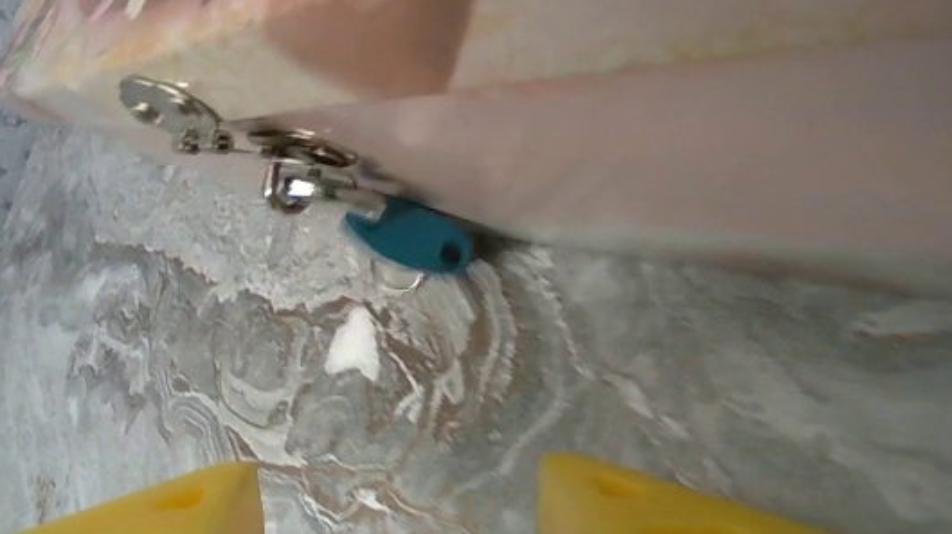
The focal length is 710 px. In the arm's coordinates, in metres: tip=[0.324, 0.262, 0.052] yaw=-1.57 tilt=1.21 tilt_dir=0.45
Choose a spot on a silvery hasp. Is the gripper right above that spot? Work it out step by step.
Silvery hasp: at (189, 115)
Spot straight below the gripper: (572, 518)
Error right in the picture: about 0.000 m
Error up in the picture: about 0.045 m
Picture right, in the arm's axes = (cos(yaw), sin(yaw)) = (cos(-1.57), sin(-1.57)) = (0.001, -1.000)
Picture up, in the arm's axes = (-sin(yaw), cos(yaw)) = (1.000, 0.001)
Move = error right * picture right + error up * picture up = 0.000 * (0.001, -1.000) + 0.045 * (1.000, 0.001) = (0.045, 0.000) m
Goal = tip + move = (0.324, 0.262) + (0.045, 0.000) = (0.369, 0.262) m
Length of the move = sqrt(0.045^2 + 0.000^2) = 0.045 m
Lined up (within 0.02 m)? 0.045 >= 0.02, so no
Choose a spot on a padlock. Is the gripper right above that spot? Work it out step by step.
Padlock: at (411, 234)
Spot straight below the gripper: (572, 518)
Error right in the picture: about -0.011 m
Error up in the picture: about 0.050 m
Picture right, in the arm's axes = (cos(yaw), sin(yaw)) = (cos(-1.57), sin(-1.57)) = (0.001, -1.000)
Picture up, in the arm's axes = (-sin(yaw), cos(yaw)) = (1.000, 0.001)
Move = error right * picture right + error up * picture up = -0.011 * (0.001, -1.000) + 0.050 * (1.000, 0.001) = (0.050, 0.011) m
Goal = tip + move = (0.324, 0.262) + (0.050, 0.011) = (0.374, 0.273) m
Length of the move = sqrt(0.050^2 + 0.011^2) = 0.051 m
Lined up (within 0.02 m)? 0.051 >= 0.02, so no
